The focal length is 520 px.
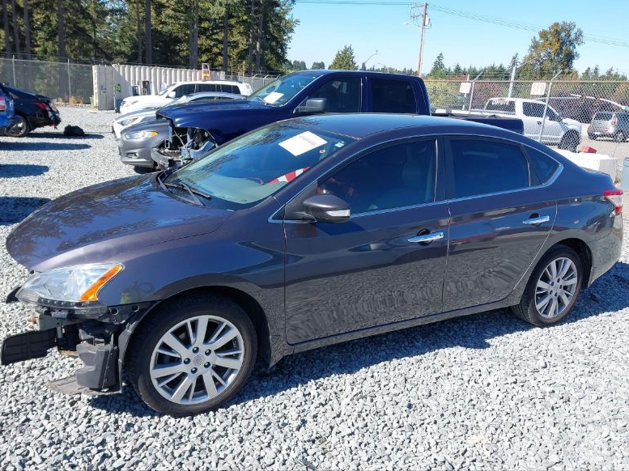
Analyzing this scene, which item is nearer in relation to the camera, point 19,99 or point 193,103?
point 193,103

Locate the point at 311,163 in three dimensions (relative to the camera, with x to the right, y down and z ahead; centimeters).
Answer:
(-2, -47, 342)

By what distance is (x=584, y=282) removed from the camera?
15.1 ft

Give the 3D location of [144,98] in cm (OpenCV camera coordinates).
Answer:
(-622, -503, 1888)

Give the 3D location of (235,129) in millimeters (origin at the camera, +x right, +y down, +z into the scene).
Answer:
(-1085, -1446, 7064)

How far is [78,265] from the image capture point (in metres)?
2.69

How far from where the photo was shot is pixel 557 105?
2230cm

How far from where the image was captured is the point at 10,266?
494 cm

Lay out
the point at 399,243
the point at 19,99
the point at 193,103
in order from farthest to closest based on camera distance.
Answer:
the point at 19,99 → the point at 193,103 → the point at 399,243

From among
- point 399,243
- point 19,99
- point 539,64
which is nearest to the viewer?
point 399,243

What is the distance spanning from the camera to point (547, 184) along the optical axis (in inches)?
166

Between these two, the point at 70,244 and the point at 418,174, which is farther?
the point at 418,174

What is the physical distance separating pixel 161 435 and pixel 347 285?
1.38 m

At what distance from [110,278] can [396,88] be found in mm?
6371

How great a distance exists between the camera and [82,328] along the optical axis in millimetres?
2710

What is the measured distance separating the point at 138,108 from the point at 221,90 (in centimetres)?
440

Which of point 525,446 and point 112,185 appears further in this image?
point 112,185

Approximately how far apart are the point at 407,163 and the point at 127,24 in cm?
5691

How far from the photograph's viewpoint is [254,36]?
52030mm

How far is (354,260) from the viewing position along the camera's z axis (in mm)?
3283

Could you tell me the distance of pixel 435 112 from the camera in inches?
340

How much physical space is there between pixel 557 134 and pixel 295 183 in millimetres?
18275

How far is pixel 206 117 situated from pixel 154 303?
184 inches
